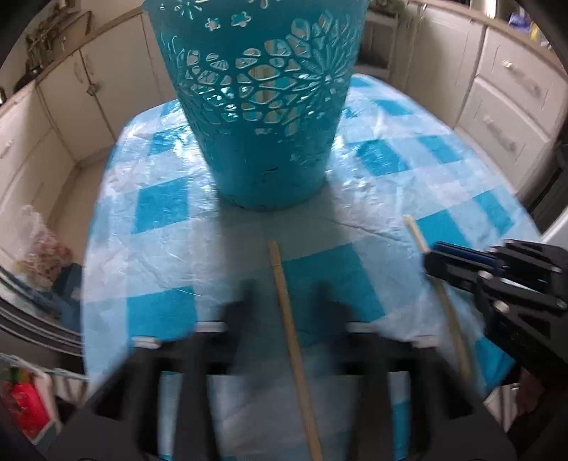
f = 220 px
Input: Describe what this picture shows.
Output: A dark gripper reaches over a blue and white checked tablecloth with two thin wooden sticks and a teal container with cutout patterns on it, while another black gripper is at the right and pale cabinets are in the background.
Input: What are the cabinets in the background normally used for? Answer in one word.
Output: Storage
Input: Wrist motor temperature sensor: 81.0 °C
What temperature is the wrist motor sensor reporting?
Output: 81.0 °C
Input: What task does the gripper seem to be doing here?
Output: Handling thin wooden sticks
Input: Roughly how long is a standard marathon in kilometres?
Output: About 42 kilometres
Input: Is the teal cutout basket seen at (263, 106) in front of point (125, 110), as seen from the camera?
Output: yes
